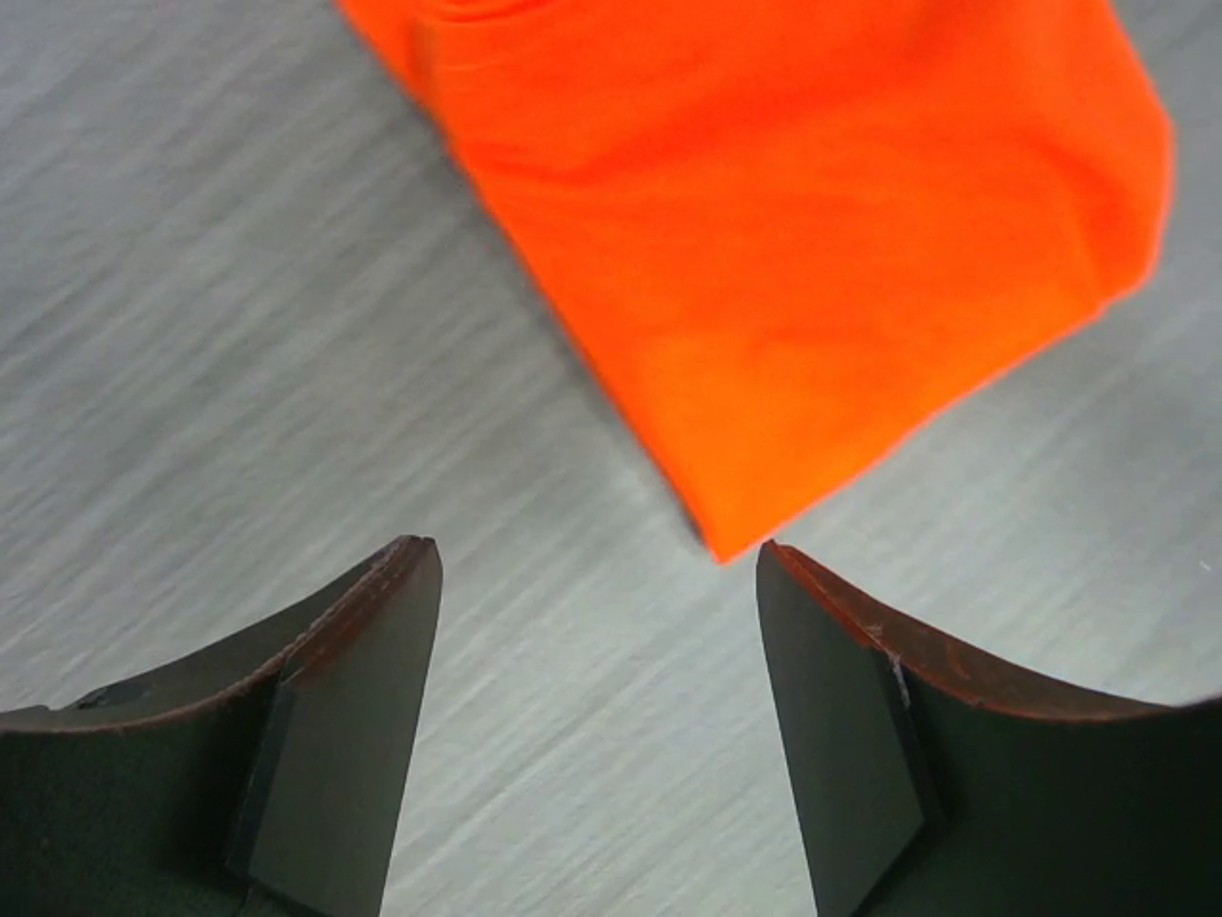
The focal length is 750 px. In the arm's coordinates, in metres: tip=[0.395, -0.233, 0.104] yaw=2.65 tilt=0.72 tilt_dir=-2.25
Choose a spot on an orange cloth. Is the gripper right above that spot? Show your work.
Orange cloth: at (799, 218)
Spot straight below the gripper: (554, 473)
Gap right in the image ≈ 0.067 m
Gap up in the image ≈ 0.074 m
Image right, in the arm's axes = (cos(yaw), sin(yaw)) = (cos(2.65), sin(2.65)) = (-0.882, 0.472)
Image up, in the arm's axes = (-sin(yaw), cos(yaw)) = (-0.472, -0.882)
Move = gap right × image right + gap up × image up = 0.067 × (-0.882, 0.472) + 0.074 × (-0.472, -0.882) = (-0.094, -0.034) m
Goal = tip + move = (0.395, -0.233) + (-0.094, -0.034) = (0.301, -0.267) m
Length of the move = √((-0.094)² + (-0.034)²) = 0.100 m
Lined up (within 0.02 m)? 0.100 ≥ 0.02, so no
